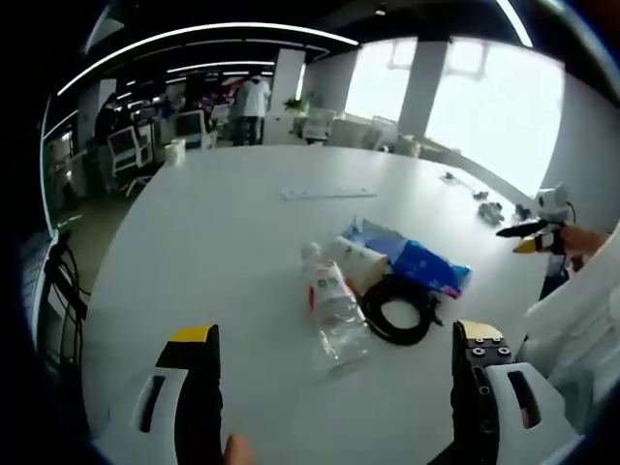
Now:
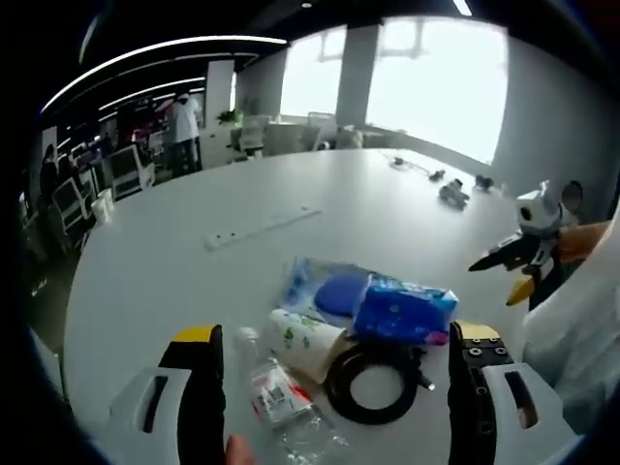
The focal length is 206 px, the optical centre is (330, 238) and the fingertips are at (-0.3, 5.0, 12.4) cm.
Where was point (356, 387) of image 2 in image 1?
[385, 308]
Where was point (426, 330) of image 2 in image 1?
[443, 284]
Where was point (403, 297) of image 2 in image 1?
[431, 256]
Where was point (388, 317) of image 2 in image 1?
[418, 267]
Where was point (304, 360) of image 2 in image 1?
[356, 270]
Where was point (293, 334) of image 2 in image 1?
[352, 249]
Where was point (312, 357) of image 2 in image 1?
[362, 266]
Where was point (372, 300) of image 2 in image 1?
[408, 253]
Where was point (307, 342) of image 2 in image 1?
[362, 255]
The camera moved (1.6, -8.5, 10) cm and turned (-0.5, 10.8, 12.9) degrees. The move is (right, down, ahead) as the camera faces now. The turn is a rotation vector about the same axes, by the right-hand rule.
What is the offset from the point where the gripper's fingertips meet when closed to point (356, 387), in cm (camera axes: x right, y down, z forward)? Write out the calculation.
Same point in image 1: (385, 308)
Lens distortion: too large to triangulate
Depth ≈ 19.4 cm
Right of the camera ≈ 3.0 cm
Down from the camera ≈ 17.3 cm
Offset = (right, down, depth) - fingertips = (3.0, 17.3, 19.4) - (-0.3, 5.0, 12.4) = (3.3, 12.3, 7.0) cm
Between the fingers? no
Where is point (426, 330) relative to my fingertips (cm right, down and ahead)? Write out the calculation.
Same point in image 1: (443, 284)
Lens distortion: too large to triangulate
Depth ≈ 22.6 cm
Right of the camera ≈ 12.5 cm
Down from the camera ≈ 11.8 cm
Offset = (right, down, depth) - fingertips = (12.5, 11.8, 22.6) - (-0.3, 5.0, 12.4) = (12.8, 6.8, 10.2) cm
Between the fingers? no
